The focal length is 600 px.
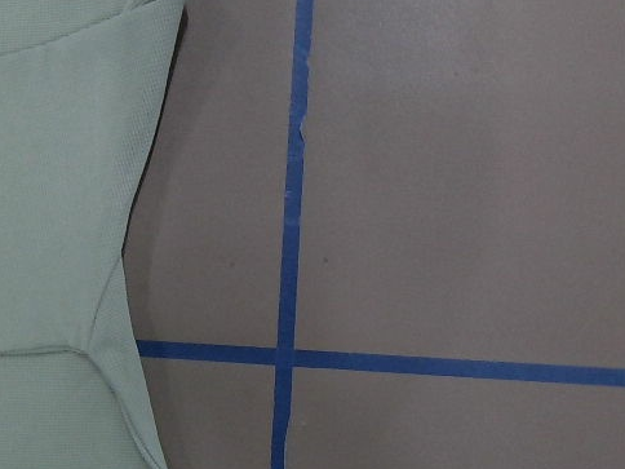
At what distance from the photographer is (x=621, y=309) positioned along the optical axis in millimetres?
339

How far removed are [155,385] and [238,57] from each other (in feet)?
0.66

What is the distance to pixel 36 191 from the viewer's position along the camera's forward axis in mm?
353

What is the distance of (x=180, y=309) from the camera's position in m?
0.35

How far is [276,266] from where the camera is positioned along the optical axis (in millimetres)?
348

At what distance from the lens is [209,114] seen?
1.157ft

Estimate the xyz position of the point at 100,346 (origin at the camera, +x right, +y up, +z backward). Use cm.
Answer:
(-12.1, -6.4, -33.6)

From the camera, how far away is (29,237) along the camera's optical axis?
0.35 m

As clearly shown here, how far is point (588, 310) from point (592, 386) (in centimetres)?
4.2

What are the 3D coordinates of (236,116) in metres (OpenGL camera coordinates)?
(-0.045, 0.070, -0.352)

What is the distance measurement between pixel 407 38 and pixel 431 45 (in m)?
0.01

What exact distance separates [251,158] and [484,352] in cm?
17.4

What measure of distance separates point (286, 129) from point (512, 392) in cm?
19.7

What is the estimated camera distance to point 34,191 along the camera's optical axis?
1.158ft

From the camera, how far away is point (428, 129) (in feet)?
1.14

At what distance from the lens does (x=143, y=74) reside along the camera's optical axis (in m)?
0.35

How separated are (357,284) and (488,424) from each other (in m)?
0.11

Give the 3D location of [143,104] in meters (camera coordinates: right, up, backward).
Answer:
(-0.100, 0.077, -0.350)
